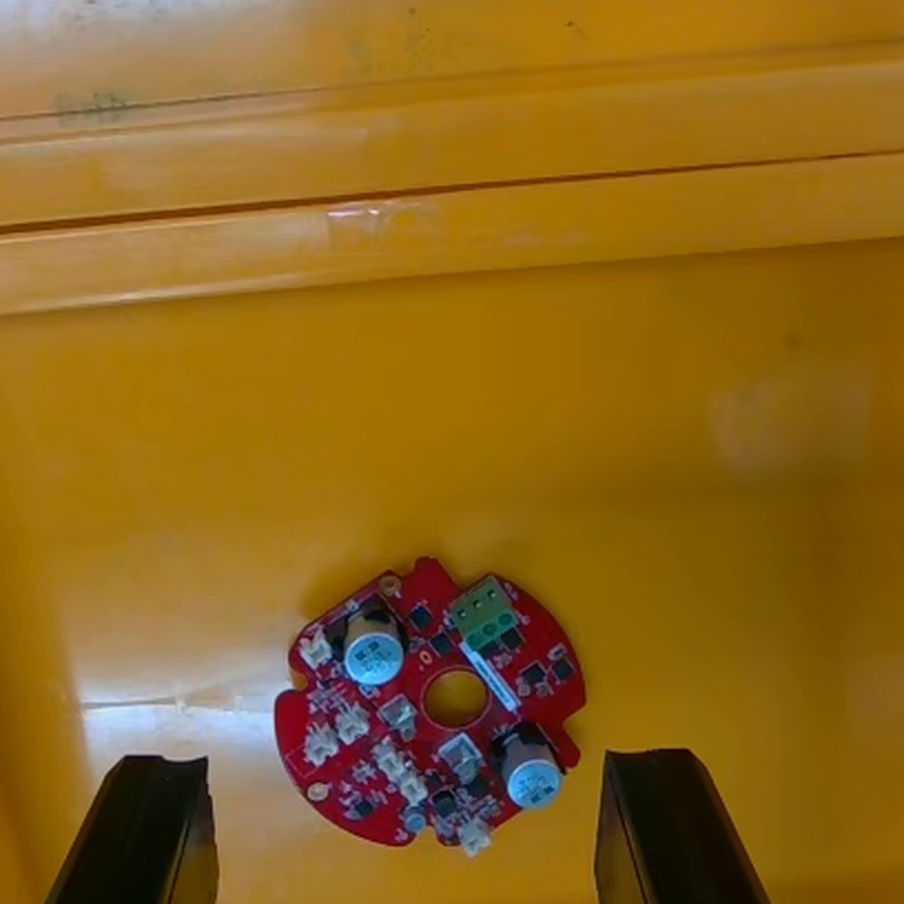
Question: How much jaw opening does the circuit board require?
Answer: 0.091 meters

Question: How far does the camera sit from the circuit board?
Answer: 0.258 meters

